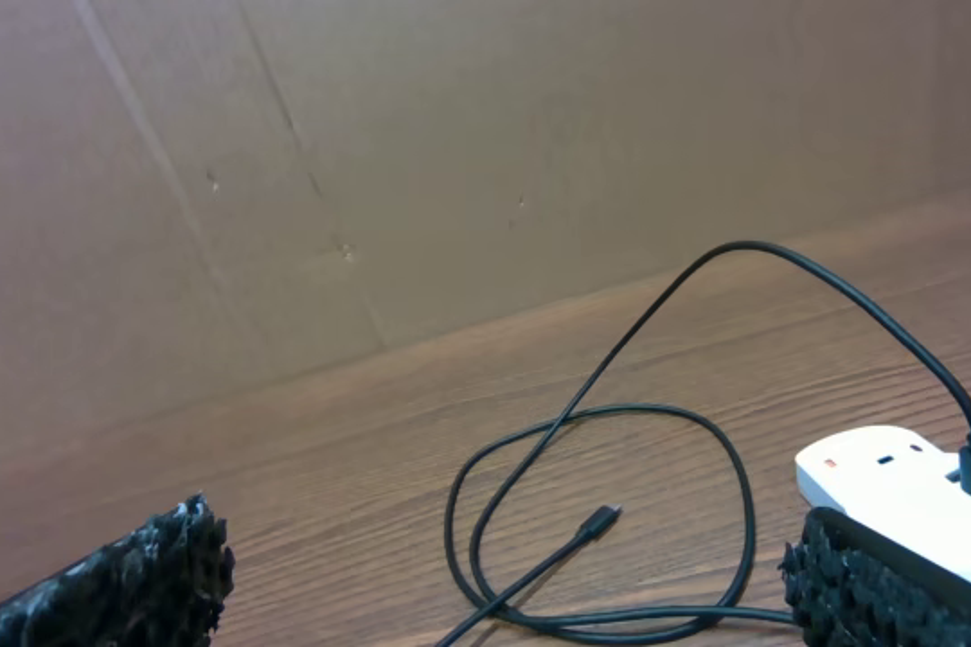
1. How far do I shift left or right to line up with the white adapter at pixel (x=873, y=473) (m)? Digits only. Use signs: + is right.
0.173
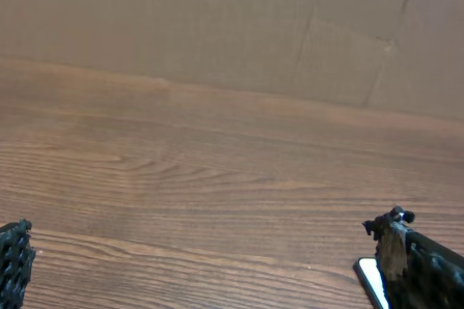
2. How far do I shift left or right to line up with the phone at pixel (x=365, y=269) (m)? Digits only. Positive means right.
0.155
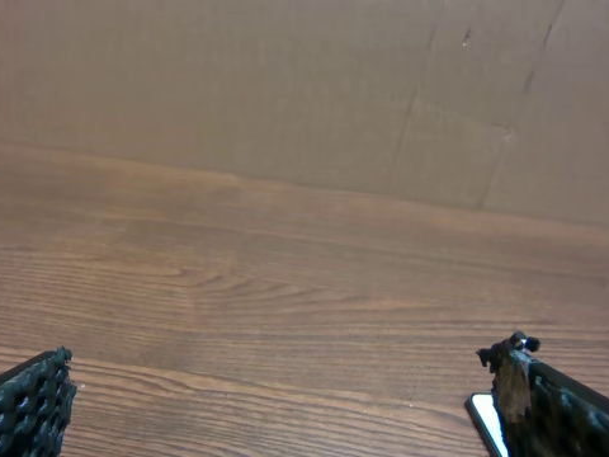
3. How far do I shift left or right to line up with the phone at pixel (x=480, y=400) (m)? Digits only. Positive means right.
0.157
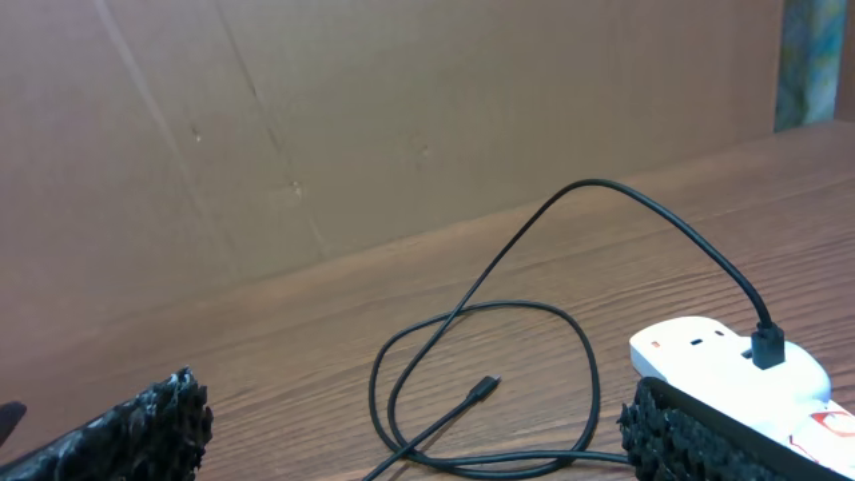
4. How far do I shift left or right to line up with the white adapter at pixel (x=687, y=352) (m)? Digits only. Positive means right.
0.173
